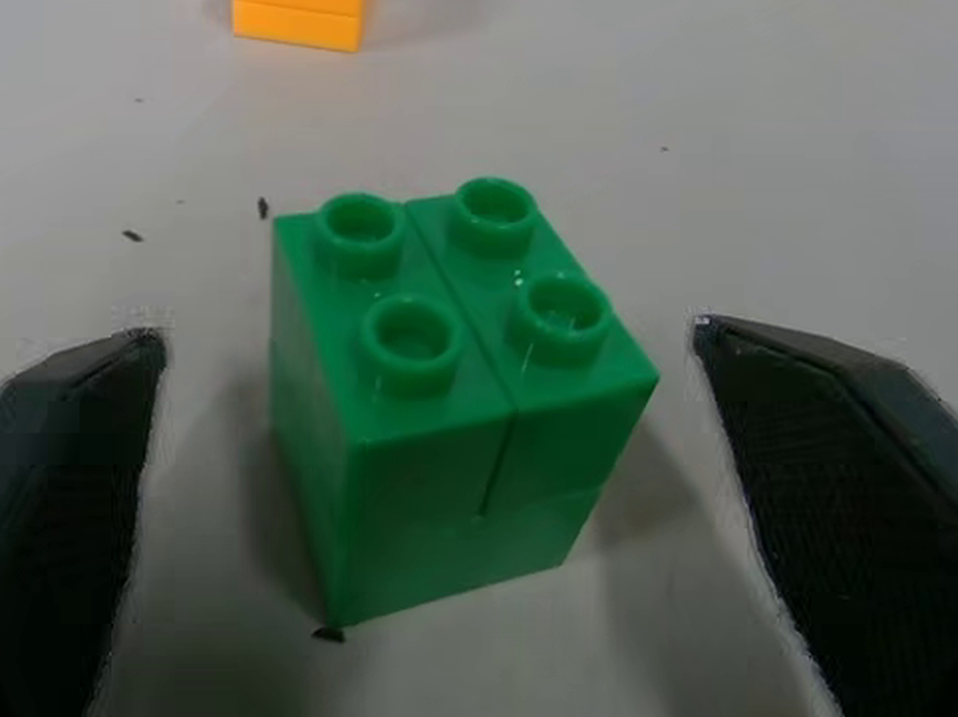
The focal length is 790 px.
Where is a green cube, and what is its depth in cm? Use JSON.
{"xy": [454, 394], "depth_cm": 8.1}
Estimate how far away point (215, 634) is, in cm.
9.4
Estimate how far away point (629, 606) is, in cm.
10.1
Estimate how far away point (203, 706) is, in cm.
8.7
